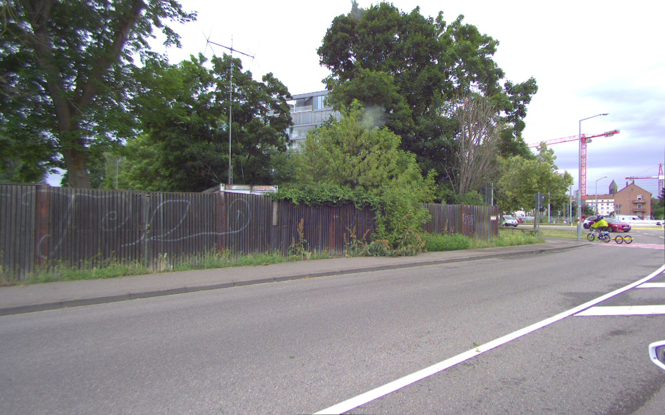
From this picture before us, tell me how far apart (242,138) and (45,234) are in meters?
21.6

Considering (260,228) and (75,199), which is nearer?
(75,199)

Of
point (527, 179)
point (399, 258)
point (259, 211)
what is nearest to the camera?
point (259, 211)

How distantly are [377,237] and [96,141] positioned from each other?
11119 mm

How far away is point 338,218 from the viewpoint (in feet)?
41.0

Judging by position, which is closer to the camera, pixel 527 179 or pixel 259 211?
pixel 259 211

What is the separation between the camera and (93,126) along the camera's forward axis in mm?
13403

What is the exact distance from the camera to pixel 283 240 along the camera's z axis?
11197 mm

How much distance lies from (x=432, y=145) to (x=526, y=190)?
19768 millimetres

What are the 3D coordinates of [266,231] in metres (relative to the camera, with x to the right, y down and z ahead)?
(-2.16, 0.67, 10.82)

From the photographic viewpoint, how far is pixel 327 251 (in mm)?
12102

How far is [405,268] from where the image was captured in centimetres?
990

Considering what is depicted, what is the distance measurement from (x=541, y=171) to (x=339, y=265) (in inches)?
1274

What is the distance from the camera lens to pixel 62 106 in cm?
1450

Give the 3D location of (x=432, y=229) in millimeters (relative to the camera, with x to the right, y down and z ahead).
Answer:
(4474, 866, 15694)

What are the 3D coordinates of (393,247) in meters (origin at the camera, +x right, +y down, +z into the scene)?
(2.26, 1.38, 13.10)

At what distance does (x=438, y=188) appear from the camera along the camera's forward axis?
1900 centimetres

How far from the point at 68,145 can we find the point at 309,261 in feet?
41.6

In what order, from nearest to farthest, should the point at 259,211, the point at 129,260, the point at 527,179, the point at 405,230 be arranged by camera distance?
the point at 129,260
the point at 259,211
the point at 405,230
the point at 527,179

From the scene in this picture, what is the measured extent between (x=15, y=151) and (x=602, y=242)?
100 ft

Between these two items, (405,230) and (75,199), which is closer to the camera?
(75,199)

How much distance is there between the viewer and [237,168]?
28.2 m

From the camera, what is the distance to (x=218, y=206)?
9.90m
